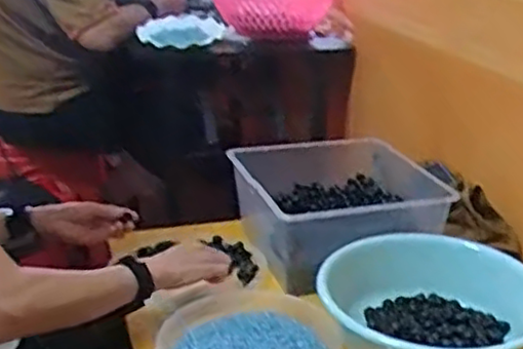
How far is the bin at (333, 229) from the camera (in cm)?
120.9
